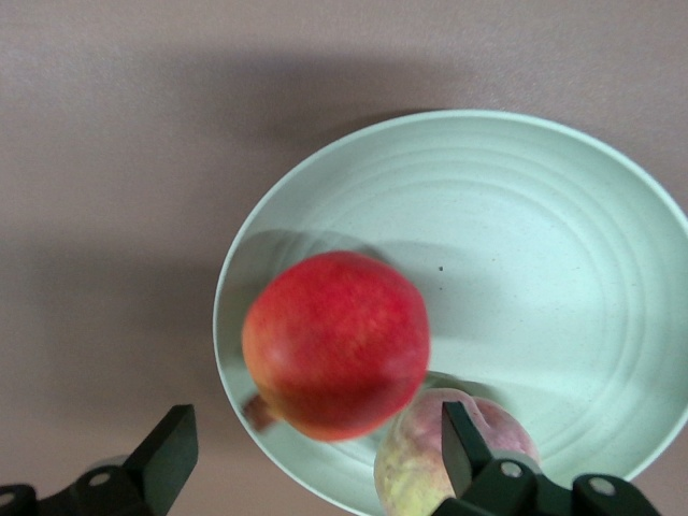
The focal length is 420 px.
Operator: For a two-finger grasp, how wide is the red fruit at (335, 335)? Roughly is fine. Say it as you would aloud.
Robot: Seventy-seven millimetres
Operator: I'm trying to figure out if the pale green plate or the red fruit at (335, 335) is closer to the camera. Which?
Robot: The red fruit
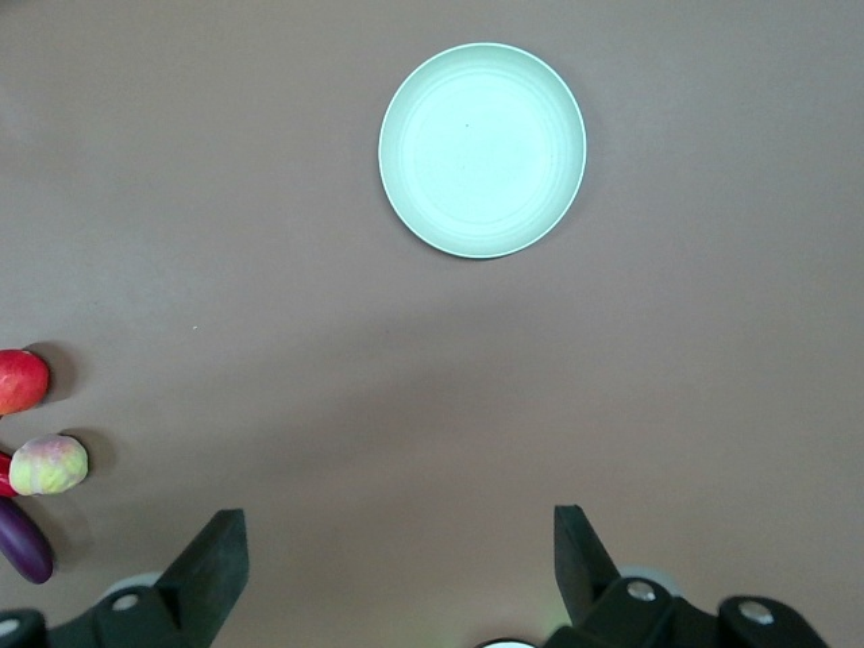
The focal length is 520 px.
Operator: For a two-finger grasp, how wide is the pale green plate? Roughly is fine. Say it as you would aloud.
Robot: Two hundred twenty-three millimetres
